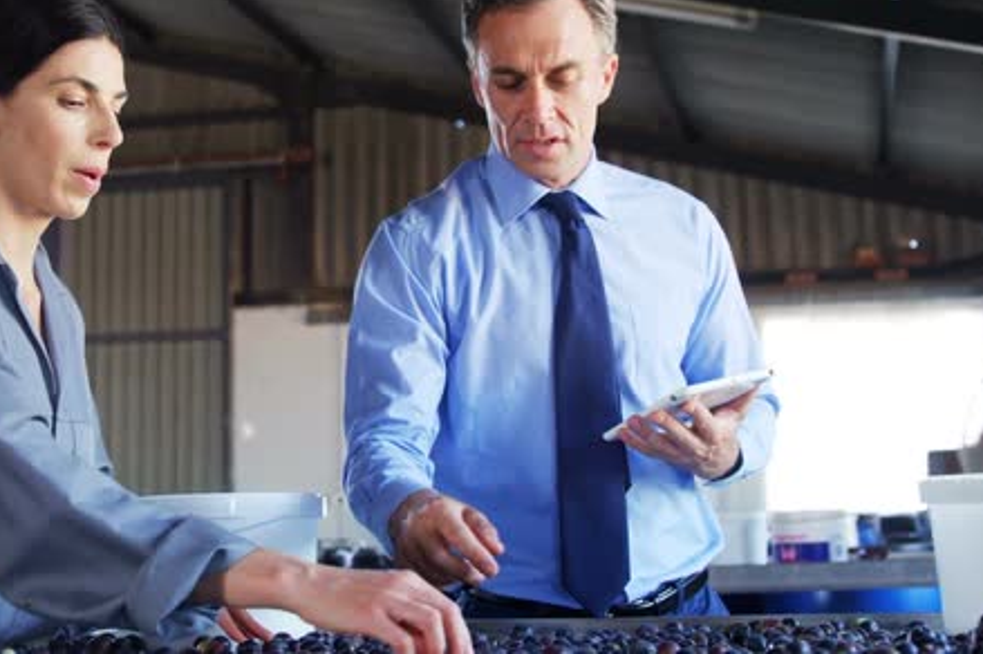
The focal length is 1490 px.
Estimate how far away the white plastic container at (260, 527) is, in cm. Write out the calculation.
Edges: (146, 497), (324, 497)
Actual size ≈ 18.2 cm
Apparent size = 324 − 146 = 178 px
Depth = focal length × actual size ÷ apparent size = 1490 × 18.2 ÷ 178 = 152.3 cm
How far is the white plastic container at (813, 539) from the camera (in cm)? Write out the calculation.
Edges: (769, 537), (856, 534)
Actual size ≈ 28.6 cm
Apparent size = √((856 − 769)² + (537 − 534)²) = 87 px
Depth = focal length × actual size ÷ apparent size = 1490 × 28.6 ÷ 87 = 489.8 cm
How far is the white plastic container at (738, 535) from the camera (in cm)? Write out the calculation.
Edges: (741, 512), (741, 565)
Actual size ≈ 17.8 cm
Apparent size = 565 − 512 = 53 px
Depth = focal length × actual size ÷ apparent size = 1490 × 17.8 ÷ 53 = 500.4 cm
